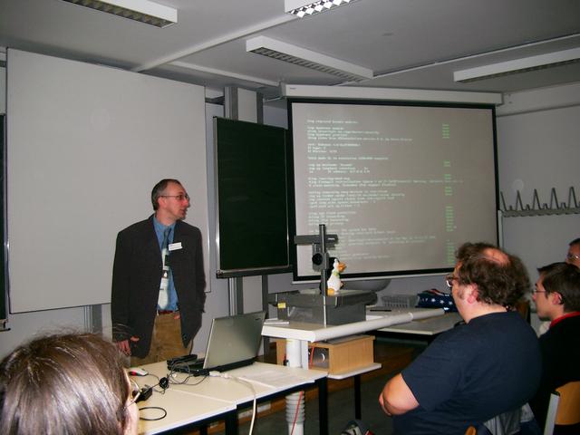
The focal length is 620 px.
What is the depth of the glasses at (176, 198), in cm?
357.0
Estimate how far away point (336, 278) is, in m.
3.613
